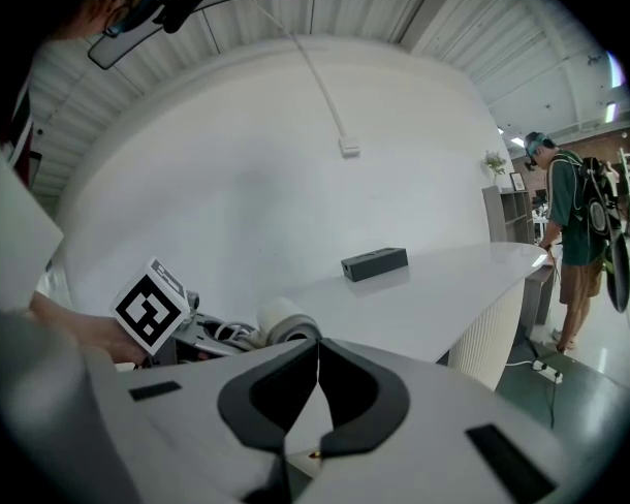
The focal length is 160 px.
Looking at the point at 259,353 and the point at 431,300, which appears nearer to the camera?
the point at 259,353

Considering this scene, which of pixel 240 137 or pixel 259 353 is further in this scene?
pixel 240 137

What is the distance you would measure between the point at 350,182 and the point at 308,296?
0.539 metres

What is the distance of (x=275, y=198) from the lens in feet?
2.154

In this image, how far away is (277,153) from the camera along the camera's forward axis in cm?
64.6

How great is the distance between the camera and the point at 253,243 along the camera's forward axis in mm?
657

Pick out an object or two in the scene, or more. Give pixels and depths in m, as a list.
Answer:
- hair dryer (285, 323): 0.166 m

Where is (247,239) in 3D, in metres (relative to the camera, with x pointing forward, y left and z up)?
(0.654, 0.297, 0.058)

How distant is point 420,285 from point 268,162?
75.9 cm

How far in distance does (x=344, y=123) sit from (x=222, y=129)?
61.7 cm

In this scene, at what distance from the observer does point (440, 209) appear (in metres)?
0.738

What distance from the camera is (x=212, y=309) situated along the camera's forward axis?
653 mm

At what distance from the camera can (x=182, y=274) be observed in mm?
629

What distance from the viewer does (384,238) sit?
2.334 feet

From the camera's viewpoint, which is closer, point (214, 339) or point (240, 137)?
point (214, 339)

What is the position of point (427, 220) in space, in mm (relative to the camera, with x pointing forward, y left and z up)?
(731, -604, 175)

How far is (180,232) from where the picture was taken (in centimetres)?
61.9

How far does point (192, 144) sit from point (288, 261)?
0.804 metres
